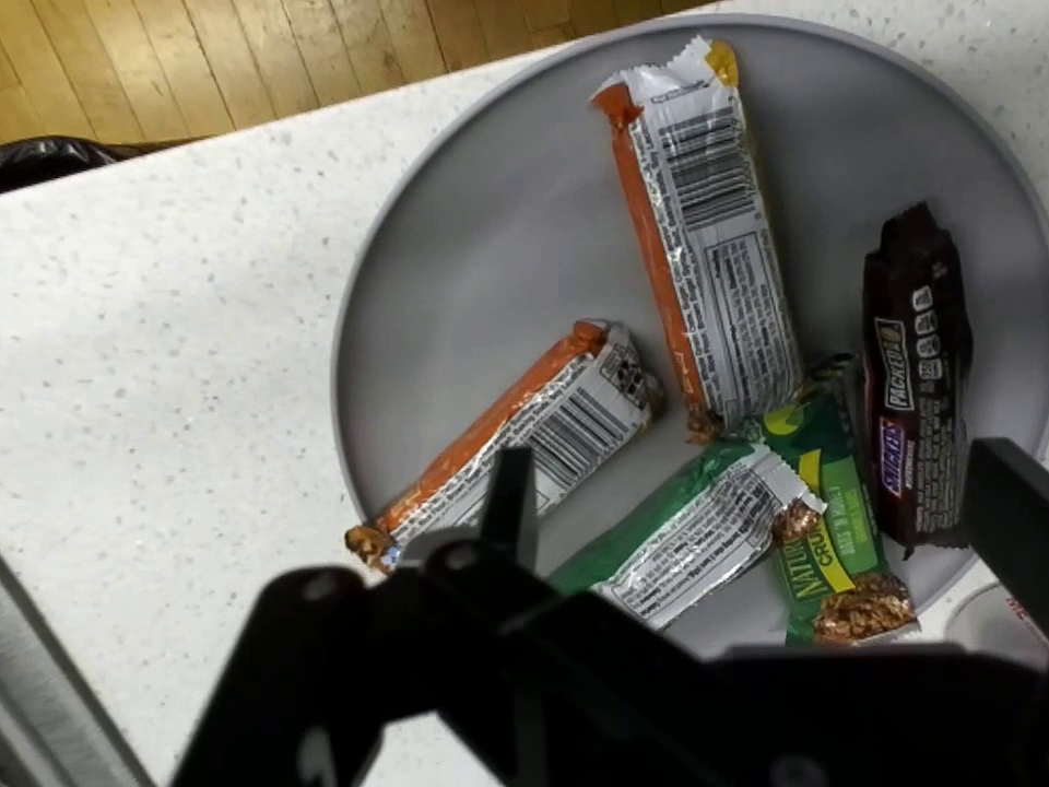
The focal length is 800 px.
**At which pixel can you see a brown bar, and how far away, in metres? It may not be in the frame, in which case answer "None".**
<915, 384>, 0.27 m

**Give a pixel on a yellow-green bar, and its distance along the optical axis in metres. It may not be in the frame, in which case answer "None".**
<855, 525>, 0.29 m

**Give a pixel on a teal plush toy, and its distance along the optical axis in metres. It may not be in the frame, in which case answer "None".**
None

**Depth estimate for the plate at <507, 261>, please. It may not be in the frame, in which case answer "None".**
0.27 m

**Point to a green bar, then give the depth in metres. It may not be in the frame, in which case answer "None".**
<683, 536>, 0.28 m

